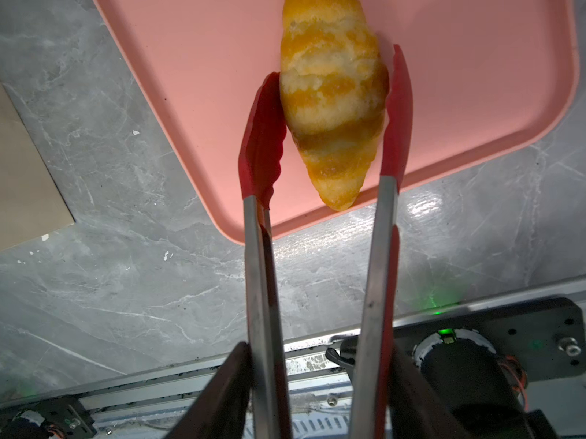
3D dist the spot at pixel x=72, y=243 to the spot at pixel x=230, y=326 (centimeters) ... 19.3
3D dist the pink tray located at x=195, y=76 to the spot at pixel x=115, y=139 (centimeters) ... 10.0
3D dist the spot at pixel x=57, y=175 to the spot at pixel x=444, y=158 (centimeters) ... 35.6
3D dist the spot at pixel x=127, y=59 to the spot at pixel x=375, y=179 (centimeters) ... 20.4
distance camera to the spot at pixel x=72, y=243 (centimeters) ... 29.4
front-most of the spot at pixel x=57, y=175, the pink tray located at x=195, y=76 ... pink tray located at x=195, y=76
